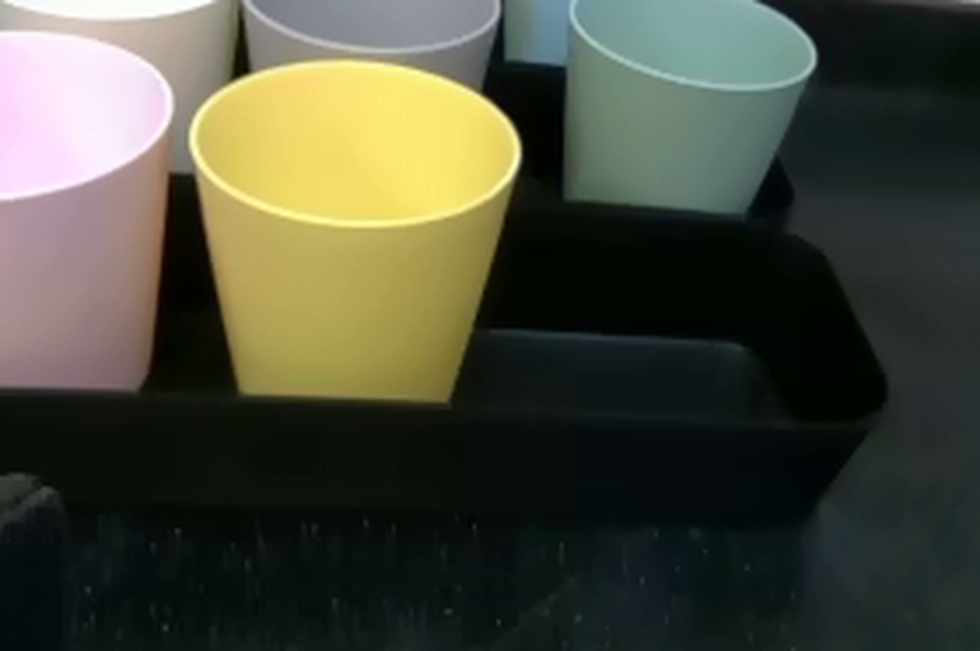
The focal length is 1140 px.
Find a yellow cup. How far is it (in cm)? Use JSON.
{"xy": [351, 152], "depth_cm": 30.9}
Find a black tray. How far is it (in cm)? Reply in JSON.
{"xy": [670, 383], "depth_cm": 35.3}
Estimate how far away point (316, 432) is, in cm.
26.8
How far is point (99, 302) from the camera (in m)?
0.270
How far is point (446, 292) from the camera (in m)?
0.266
